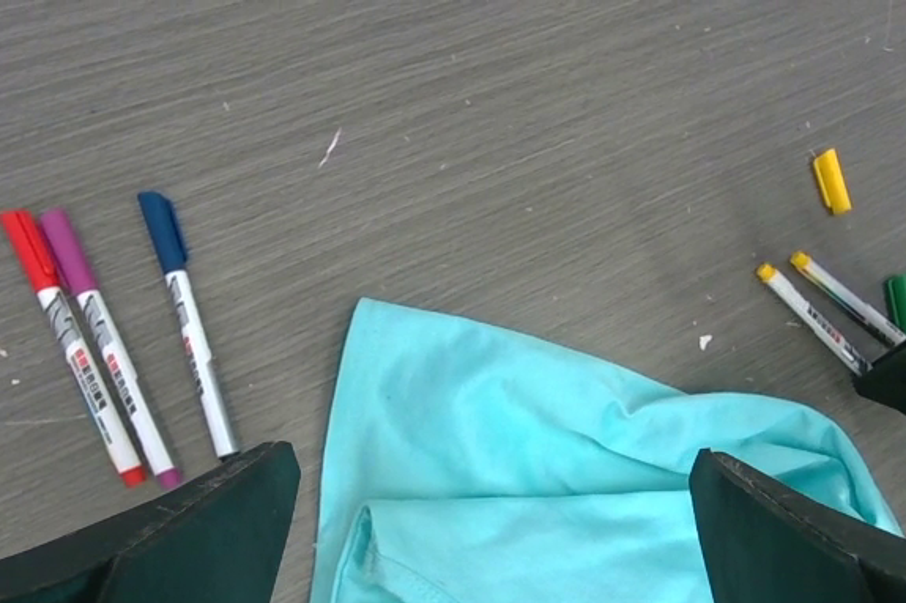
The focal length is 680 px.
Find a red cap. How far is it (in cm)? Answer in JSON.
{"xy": [16, 219], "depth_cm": 31.2}
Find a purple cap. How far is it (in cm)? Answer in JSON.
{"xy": [71, 263], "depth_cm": 31.6}
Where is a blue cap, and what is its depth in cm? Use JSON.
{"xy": [155, 205], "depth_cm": 32.8}
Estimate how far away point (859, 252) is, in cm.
44.6
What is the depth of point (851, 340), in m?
0.437
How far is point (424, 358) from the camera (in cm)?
35.0
